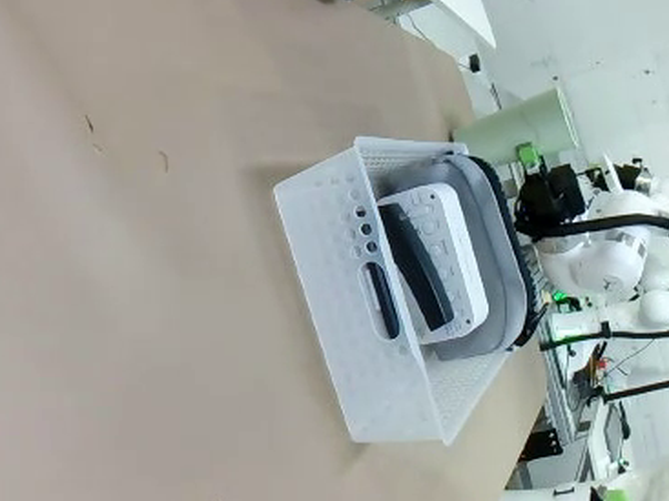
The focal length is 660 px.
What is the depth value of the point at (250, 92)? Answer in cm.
It's 46.8cm away.
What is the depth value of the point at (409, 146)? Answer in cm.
It's 52.2cm away.
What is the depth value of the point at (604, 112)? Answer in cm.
It's 297.3cm away.
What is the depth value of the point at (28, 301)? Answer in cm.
It's 25.9cm away.
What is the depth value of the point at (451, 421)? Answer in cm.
It's 45.5cm away.
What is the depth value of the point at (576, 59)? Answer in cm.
It's 299.6cm away.
